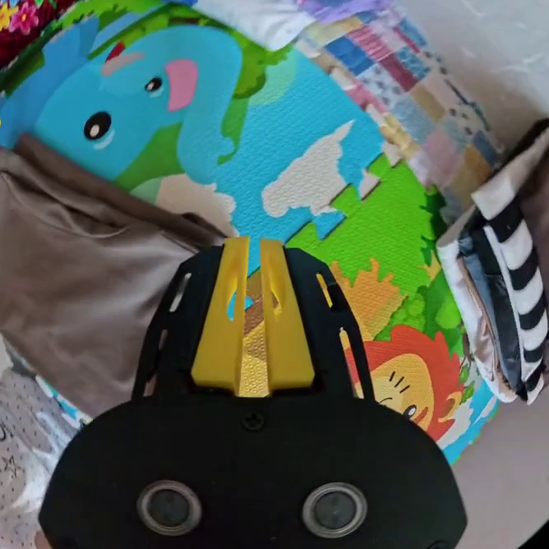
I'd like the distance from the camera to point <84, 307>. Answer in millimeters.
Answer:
232 millimeters
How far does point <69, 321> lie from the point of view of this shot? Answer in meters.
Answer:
0.230 meters
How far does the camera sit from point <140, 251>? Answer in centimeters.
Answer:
24.0 centimeters
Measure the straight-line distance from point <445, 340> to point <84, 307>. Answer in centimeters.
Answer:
53.8 centimeters
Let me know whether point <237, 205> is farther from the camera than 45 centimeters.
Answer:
no
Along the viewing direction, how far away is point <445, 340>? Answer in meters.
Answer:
0.325 meters
